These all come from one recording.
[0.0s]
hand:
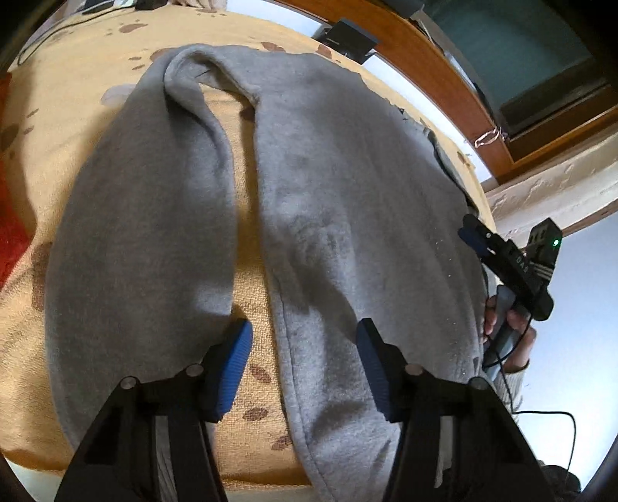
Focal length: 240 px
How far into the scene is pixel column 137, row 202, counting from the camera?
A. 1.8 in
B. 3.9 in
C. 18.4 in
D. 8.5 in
B.

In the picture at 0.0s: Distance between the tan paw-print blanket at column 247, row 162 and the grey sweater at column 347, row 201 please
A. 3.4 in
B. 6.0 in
A.

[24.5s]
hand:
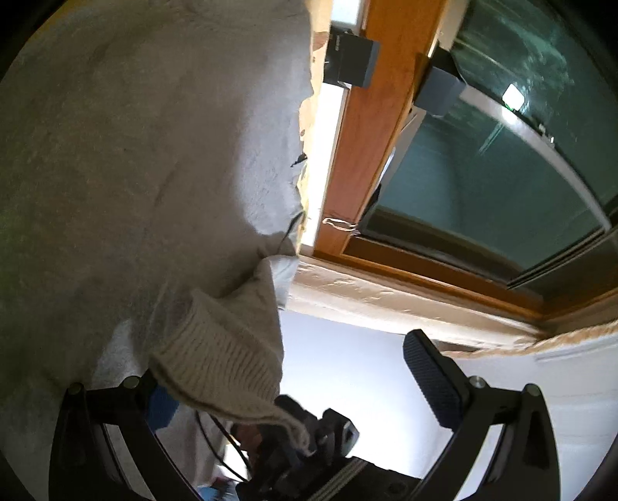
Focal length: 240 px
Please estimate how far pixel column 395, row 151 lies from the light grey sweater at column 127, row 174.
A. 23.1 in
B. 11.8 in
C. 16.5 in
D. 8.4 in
A.

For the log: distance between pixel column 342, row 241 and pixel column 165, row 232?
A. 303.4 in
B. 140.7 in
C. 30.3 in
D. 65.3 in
C.

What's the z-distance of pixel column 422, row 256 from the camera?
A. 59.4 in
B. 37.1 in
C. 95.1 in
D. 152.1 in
B.

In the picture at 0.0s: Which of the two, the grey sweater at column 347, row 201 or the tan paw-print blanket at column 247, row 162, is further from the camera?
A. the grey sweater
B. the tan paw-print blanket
A.

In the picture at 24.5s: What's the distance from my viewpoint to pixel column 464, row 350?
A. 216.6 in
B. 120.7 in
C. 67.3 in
C.

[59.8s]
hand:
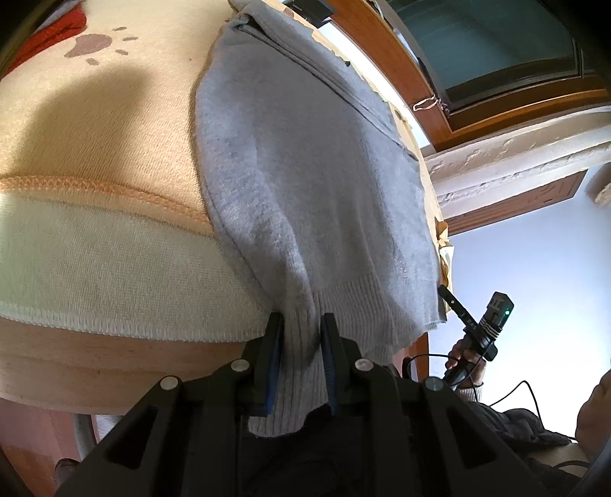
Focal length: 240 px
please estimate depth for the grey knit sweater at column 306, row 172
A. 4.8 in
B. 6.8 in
B.

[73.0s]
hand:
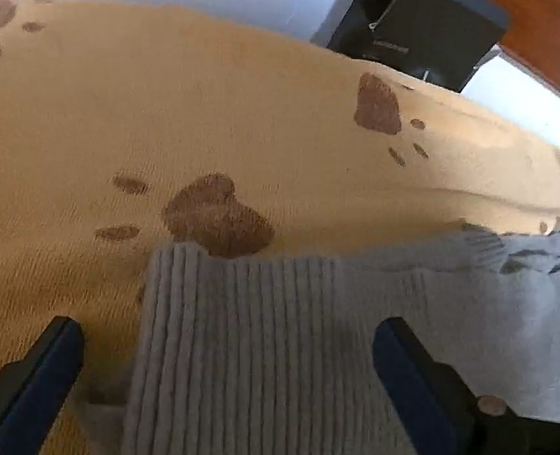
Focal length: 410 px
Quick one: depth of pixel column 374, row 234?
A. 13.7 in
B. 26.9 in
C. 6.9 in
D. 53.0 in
C.

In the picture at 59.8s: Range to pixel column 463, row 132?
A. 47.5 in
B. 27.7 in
B.

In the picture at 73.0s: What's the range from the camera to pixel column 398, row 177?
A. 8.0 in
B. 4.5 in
A.

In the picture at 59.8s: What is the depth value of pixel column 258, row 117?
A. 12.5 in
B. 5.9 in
B.

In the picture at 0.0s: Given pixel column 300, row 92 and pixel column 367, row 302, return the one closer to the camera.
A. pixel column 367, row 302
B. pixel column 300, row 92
A.

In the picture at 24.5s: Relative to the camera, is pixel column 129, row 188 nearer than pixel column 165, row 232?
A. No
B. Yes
B.

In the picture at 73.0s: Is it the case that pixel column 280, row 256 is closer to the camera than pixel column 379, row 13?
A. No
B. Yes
B.

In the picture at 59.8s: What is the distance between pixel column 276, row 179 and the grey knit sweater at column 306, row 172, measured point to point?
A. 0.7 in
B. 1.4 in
B.

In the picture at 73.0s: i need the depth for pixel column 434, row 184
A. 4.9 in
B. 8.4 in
B.

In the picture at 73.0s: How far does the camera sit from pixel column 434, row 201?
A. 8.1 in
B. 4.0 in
A.

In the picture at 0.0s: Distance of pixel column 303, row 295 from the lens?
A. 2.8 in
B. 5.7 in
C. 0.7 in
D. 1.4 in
B.

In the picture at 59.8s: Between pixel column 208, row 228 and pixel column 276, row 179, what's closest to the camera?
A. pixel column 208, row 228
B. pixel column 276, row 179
A.

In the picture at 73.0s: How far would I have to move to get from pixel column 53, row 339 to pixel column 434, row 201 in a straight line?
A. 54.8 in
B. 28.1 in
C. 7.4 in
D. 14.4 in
C.

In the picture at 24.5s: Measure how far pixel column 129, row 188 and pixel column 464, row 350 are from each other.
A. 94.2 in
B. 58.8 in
A.

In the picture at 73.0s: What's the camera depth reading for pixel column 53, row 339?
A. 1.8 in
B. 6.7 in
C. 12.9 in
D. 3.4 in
D.

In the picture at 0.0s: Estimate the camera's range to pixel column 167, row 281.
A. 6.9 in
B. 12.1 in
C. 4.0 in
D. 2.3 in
C.

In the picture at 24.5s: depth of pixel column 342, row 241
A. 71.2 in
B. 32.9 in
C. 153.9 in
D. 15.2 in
B.

